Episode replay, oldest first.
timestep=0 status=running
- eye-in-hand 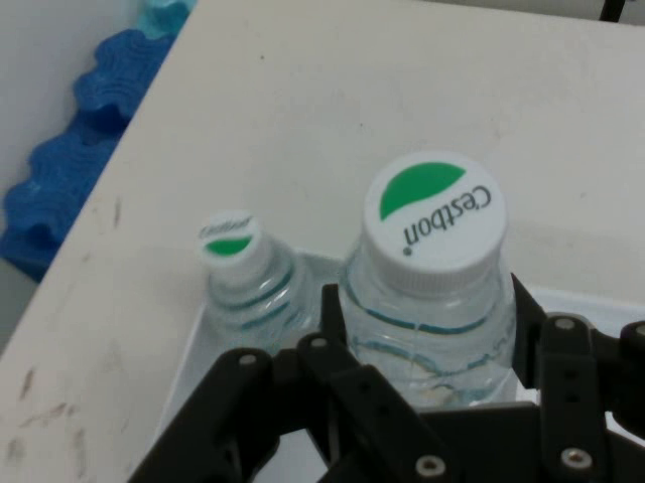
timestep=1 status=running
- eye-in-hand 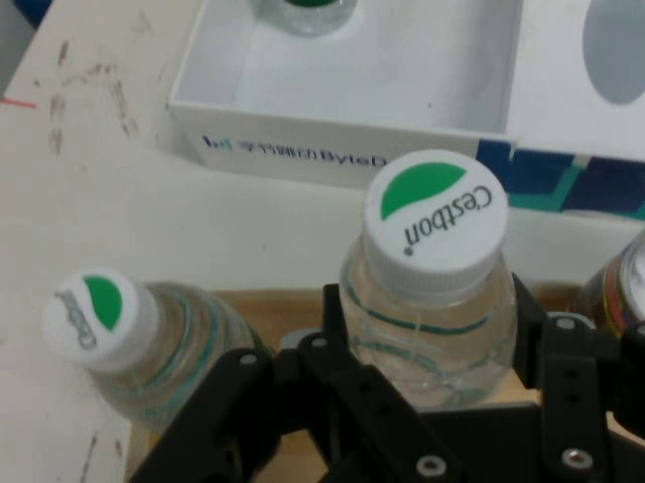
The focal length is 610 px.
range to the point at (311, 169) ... 0.397 m
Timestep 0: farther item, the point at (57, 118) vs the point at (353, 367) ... the point at (57, 118)
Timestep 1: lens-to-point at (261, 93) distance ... 0.447 m
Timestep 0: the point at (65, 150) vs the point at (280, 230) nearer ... the point at (280, 230)
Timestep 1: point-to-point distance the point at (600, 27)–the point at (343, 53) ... 0.176 m
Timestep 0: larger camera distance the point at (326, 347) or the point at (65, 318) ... the point at (65, 318)
